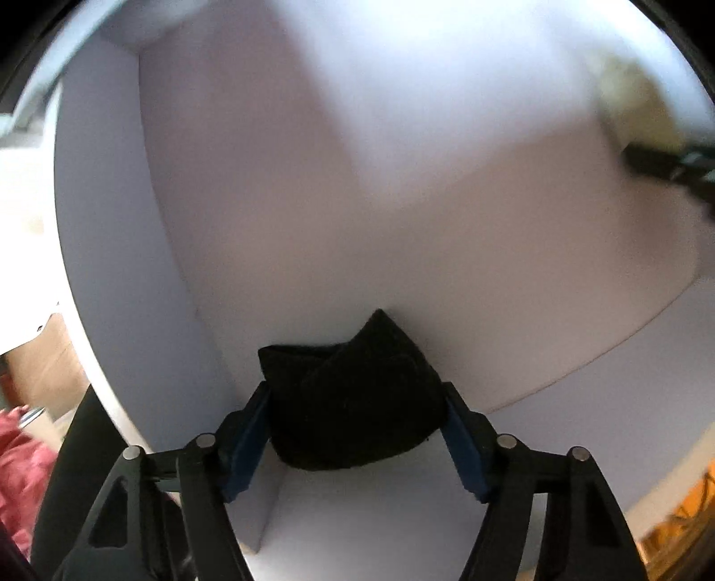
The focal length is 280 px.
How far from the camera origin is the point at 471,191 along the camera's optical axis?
0.360ft

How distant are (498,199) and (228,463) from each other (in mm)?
147

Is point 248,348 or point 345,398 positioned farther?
point 248,348

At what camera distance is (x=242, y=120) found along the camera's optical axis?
0.104 m

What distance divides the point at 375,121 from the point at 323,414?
128mm

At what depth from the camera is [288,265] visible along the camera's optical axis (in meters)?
0.125

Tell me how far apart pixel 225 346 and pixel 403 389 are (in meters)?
0.099

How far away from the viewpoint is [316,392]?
0.344 ft

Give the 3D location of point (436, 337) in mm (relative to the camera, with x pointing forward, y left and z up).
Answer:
(132, -40, -12)

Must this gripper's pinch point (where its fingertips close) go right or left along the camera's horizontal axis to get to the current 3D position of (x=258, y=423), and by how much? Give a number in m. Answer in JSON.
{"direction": "left", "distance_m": 0.034}

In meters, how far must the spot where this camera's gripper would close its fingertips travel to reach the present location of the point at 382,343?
0.033

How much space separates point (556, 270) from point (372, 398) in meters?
0.114

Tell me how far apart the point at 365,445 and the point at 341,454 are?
11 mm

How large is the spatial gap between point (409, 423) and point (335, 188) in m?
0.103

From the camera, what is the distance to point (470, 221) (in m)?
0.114

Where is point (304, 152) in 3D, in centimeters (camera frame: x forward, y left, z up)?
(10.9, 2.4, 7.3)

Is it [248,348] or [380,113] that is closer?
[380,113]

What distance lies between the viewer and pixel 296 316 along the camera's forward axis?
5.22 inches

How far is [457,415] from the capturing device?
84 millimetres

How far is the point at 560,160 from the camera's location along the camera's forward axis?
0.098m

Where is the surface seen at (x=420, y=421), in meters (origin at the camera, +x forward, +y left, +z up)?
(0.098, -0.024, -0.042)

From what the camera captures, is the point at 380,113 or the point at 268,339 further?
the point at 268,339

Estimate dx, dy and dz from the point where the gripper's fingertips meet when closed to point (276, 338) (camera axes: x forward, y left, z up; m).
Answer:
(0.006, 0.040, 0.022)

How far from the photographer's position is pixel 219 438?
0.231 ft
